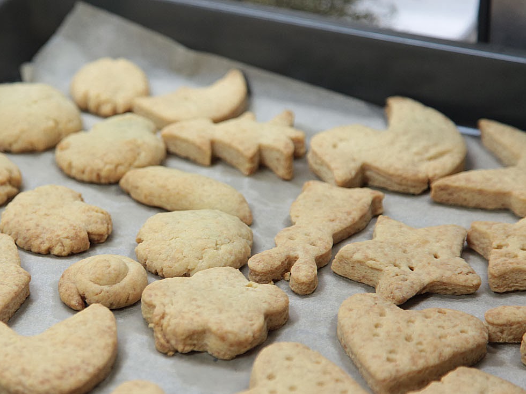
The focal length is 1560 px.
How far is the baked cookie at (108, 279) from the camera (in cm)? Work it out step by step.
Edges: (58, 284), (147, 279)
Physical size ≈ 3.8 cm
Apparent size = √((147 - 58)² + (284 - 279)²) = 89 px
Depth = focal length · physical size / apparent size = 1560 · 3.8 / 89 = 66.6 cm
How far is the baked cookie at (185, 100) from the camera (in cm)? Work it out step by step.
Edges: (133, 111), (245, 78)
Physical size ≈ 6.0 cm
Apparent size = √((245 - 133)² + (111 - 78)²) = 117 px
Depth = focal length · physical size / apparent size = 1560 · 6.0 / 117 = 80.0 cm
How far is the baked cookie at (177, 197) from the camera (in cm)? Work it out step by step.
Edges: (119, 180), (250, 209)
Physical size ≈ 6.2 cm
Apparent size = √((250 - 119)² + (209 - 180)²) = 134 px
Depth = focal length · physical size / apparent size = 1560 · 6.2 / 134 = 72.2 cm
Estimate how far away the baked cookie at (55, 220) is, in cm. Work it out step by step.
Edges: (1, 214), (112, 228)
Physical size ≈ 5.0 cm
Apparent size = √((112 - 1)² + (228 - 214)²) = 112 px
Depth = focal length · physical size / apparent size = 1560 · 5.0 / 112 = 69.6 cm
